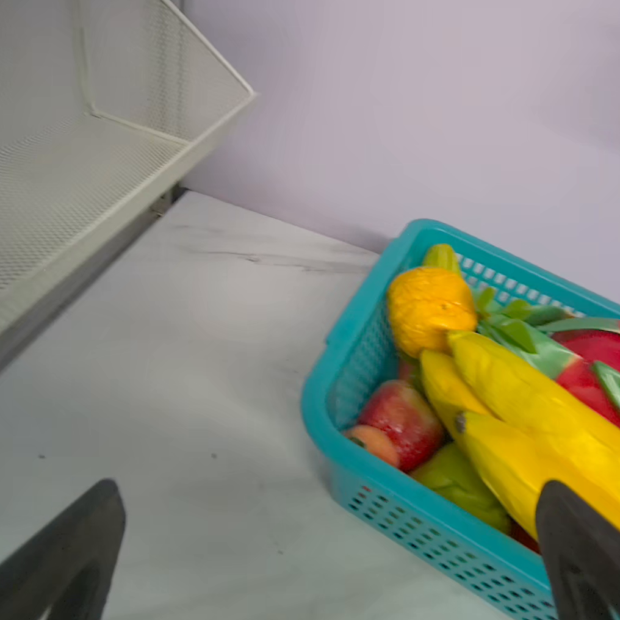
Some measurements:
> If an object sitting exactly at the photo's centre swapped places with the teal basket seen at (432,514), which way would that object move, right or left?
right
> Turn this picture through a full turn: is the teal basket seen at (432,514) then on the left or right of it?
right
